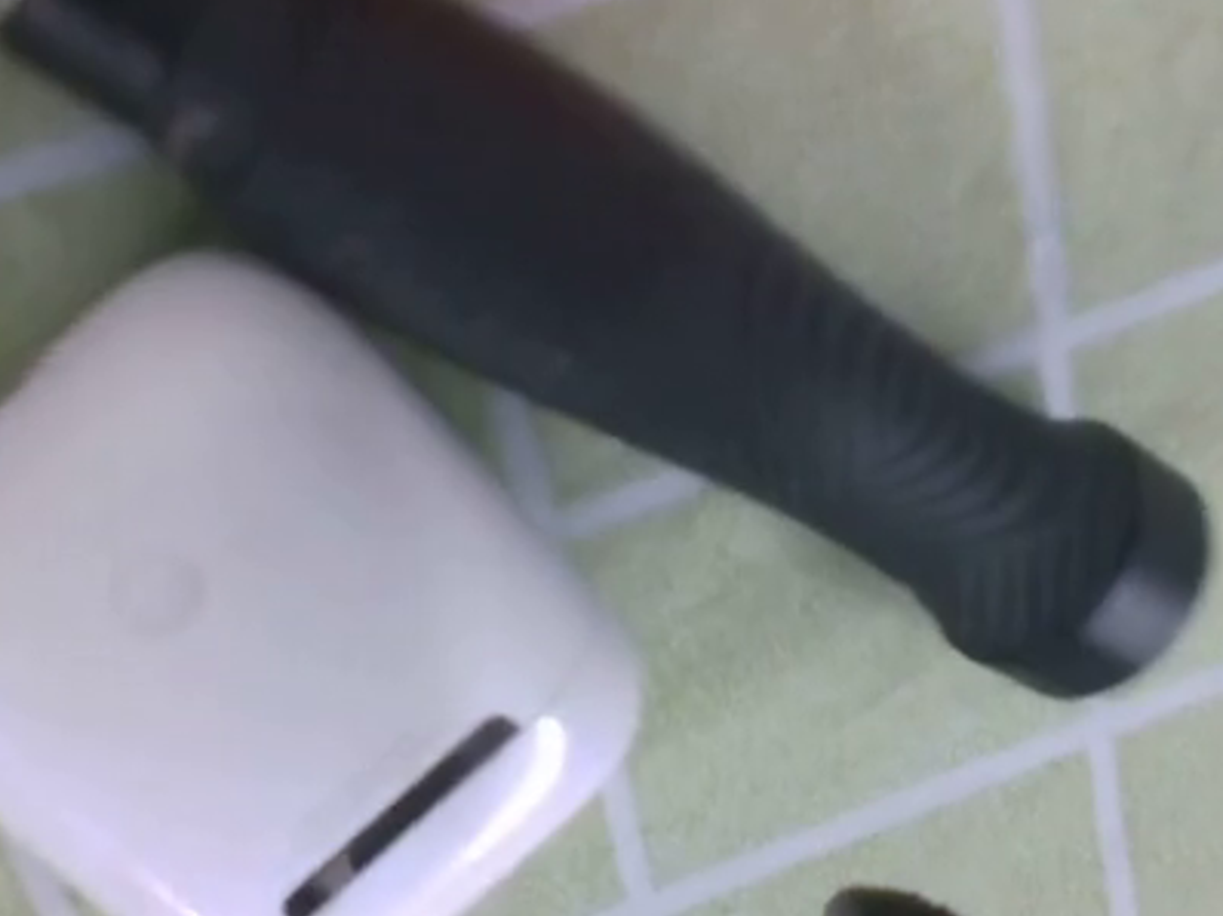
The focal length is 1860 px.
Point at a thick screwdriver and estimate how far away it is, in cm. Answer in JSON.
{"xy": [606, 278], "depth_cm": 13.4}
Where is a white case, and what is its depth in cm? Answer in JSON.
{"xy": [238, 619], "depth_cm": 13.0}
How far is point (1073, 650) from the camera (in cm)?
15.3
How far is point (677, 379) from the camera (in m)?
0.139
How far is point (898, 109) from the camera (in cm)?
14.7
